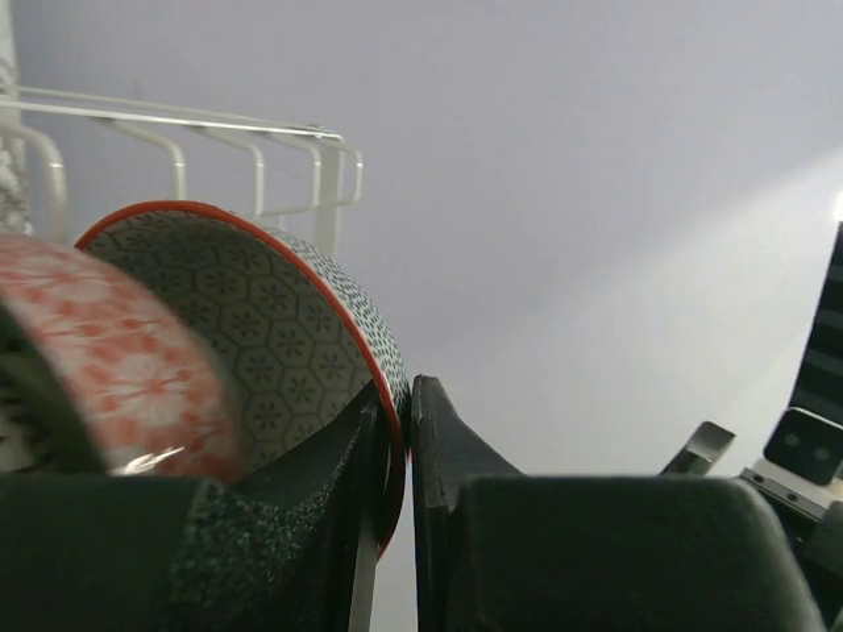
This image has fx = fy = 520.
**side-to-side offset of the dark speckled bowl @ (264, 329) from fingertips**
Left 4.5cm

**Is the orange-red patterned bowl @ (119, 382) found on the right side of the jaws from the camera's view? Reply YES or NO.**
NO

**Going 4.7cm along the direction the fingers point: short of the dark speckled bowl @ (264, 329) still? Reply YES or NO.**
NO

